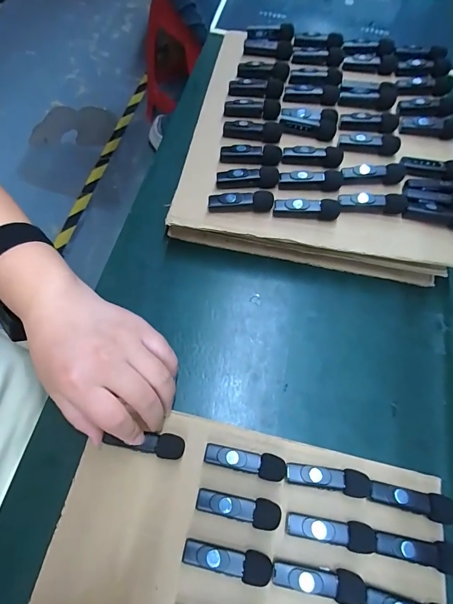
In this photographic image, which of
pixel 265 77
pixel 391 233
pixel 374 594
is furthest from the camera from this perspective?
pixel 265 77

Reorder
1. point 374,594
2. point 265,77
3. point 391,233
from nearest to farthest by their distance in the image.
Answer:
point 374,594 → point 391,233 → point 265,77

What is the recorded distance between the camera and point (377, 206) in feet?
1.072

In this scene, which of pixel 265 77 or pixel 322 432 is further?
pixel 265 77

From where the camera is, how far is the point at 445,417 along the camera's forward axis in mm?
302

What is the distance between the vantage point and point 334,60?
0.416 metres

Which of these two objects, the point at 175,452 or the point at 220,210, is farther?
the point at 220,210

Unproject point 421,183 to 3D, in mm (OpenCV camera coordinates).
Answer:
(197, -120, 337)

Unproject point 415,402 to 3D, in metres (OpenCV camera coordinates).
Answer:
(0.173, 0.092, 0.305)

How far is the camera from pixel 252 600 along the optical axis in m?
0.243

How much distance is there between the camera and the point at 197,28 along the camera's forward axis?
3.038 ft

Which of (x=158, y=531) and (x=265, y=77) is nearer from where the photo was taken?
(x=158, y=531)

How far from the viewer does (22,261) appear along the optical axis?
10.65 inches

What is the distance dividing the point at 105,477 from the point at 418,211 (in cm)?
37.1

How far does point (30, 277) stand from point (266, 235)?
0.212m

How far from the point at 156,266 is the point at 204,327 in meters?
0.087

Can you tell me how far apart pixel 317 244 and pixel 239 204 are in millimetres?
87

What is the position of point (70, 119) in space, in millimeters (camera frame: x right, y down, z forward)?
(-683, -800, 1454)

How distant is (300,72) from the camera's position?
0.407 metres

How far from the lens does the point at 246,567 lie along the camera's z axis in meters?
0.240

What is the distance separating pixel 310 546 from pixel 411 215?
1.009ft

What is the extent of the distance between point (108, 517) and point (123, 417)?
0.093 metres

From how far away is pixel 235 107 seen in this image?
0.388 metres
